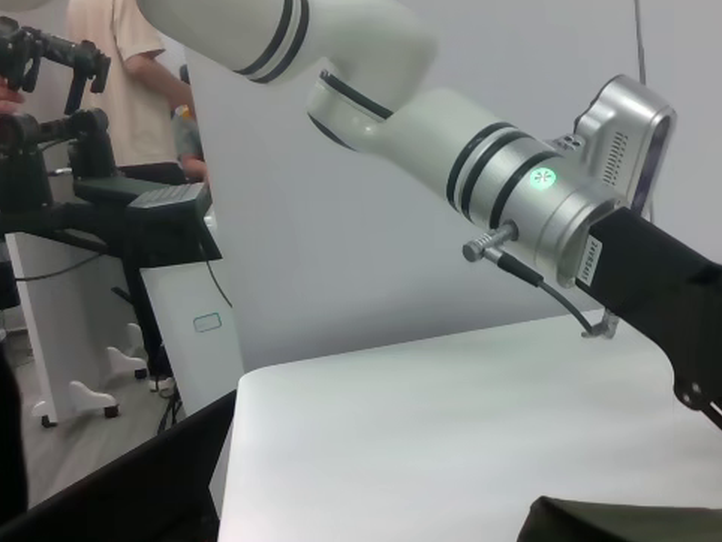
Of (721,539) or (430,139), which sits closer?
(721,539)

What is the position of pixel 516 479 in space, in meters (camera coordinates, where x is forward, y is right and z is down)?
(0.526, 0.090, 0.122)

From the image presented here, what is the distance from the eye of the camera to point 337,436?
640mm

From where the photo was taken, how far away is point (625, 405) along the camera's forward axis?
605mm

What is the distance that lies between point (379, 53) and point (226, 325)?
1120mm

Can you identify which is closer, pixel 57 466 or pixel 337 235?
pixel 337 235

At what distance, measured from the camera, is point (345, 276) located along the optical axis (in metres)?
0.85

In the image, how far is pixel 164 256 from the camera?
1.59m

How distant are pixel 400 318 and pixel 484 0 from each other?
300 mm

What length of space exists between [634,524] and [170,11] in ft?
1.13

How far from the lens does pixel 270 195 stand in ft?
2.75

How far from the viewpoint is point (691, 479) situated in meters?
0.49

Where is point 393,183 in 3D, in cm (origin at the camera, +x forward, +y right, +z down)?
(83.8, 3.0, -8.1)

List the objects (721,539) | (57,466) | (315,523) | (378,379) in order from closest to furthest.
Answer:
(721,539), (315,523), (378,379), (57,466)

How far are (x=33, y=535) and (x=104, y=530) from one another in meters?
0.08

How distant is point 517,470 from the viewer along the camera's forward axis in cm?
53.8

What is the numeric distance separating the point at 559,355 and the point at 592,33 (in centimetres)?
30.1

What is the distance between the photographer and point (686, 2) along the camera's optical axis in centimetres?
82.1

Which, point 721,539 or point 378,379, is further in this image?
point 378,379

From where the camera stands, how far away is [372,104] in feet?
1.84

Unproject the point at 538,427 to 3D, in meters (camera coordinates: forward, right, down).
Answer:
(0.595, 0.117, 0.103)

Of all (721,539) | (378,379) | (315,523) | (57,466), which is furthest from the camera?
(57,466)

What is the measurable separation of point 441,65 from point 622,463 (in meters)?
0.43
